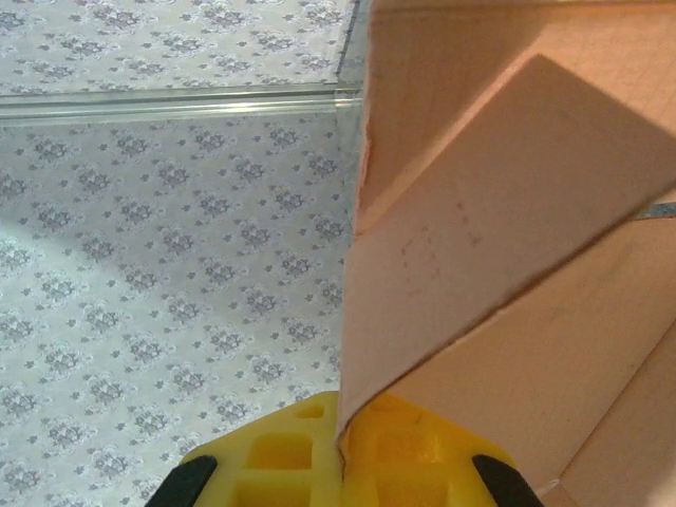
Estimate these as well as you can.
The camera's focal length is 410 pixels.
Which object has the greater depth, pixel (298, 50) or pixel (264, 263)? pixel (264, 263)
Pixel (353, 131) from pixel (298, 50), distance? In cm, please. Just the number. 15.7
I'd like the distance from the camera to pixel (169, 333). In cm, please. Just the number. 68.2
